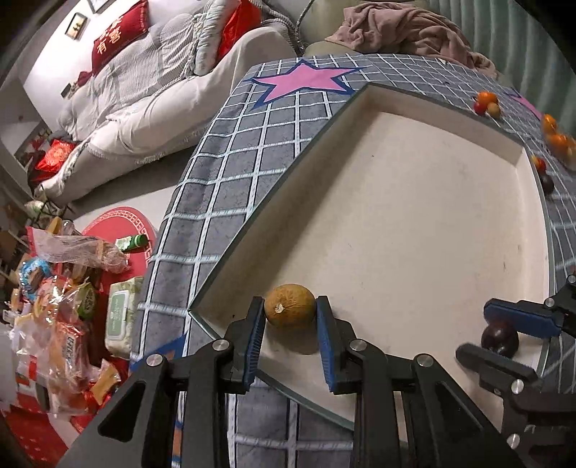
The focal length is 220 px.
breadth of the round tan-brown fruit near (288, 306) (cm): 2.6
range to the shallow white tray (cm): 14.5
